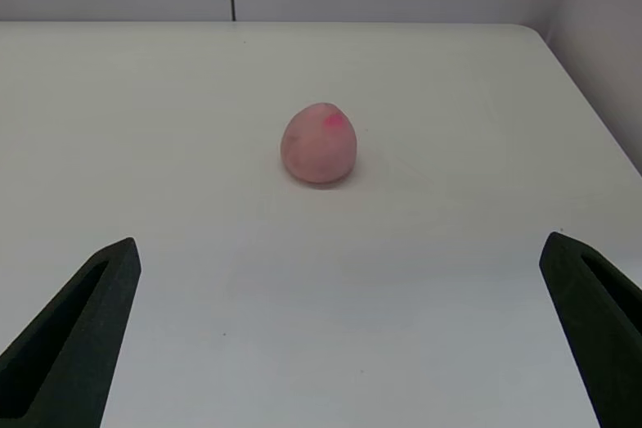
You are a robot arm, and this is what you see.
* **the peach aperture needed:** 0.06m
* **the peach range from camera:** 0.39m
